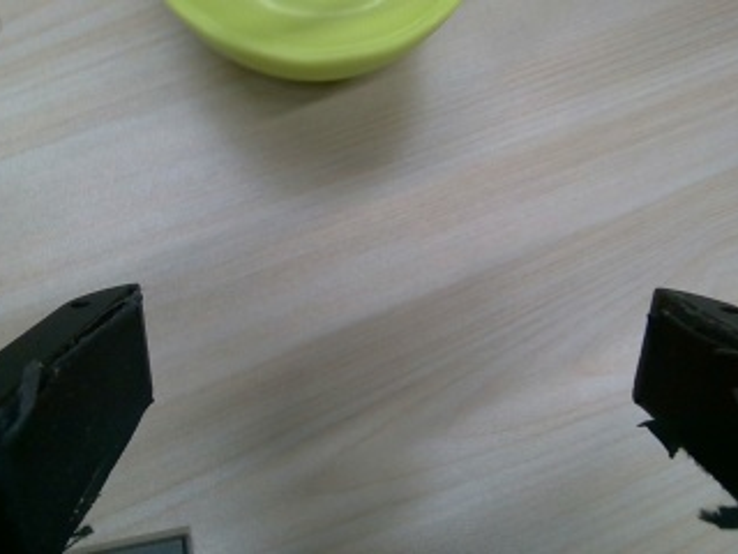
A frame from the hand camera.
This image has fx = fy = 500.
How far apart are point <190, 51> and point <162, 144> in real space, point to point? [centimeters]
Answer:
3.1 centimeters.
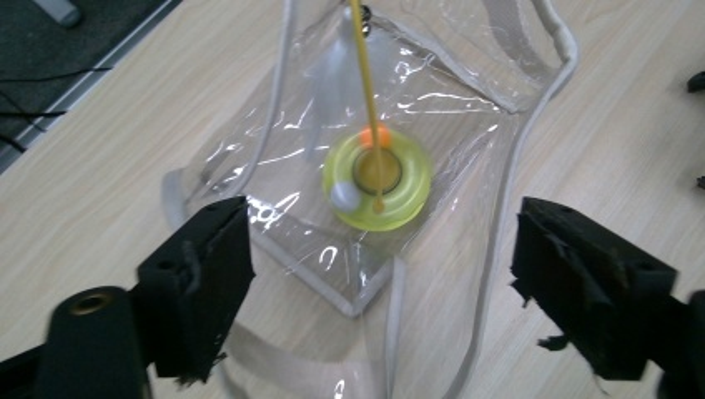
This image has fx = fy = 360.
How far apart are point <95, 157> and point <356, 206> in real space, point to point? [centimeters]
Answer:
26.0 centimeters.
